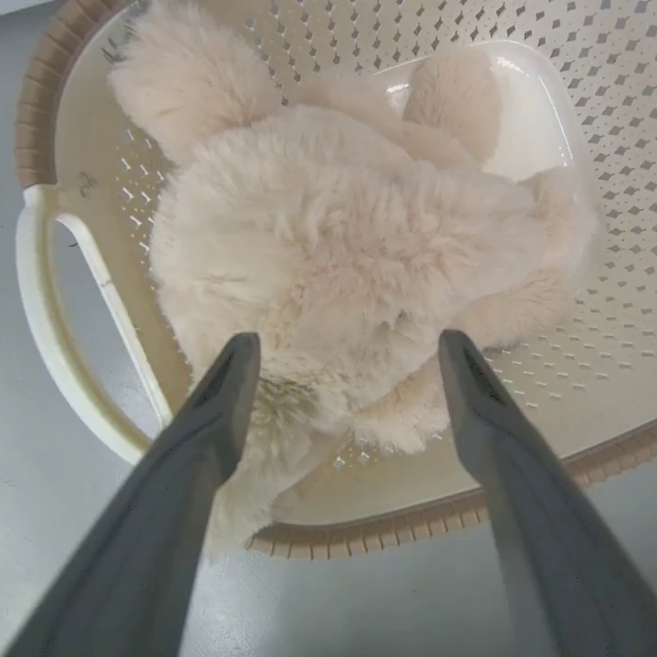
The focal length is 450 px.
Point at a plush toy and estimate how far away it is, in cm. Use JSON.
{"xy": [342, 243], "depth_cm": 12.8}
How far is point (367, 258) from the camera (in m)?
0.131
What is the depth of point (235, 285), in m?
0.133
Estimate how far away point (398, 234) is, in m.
0.133
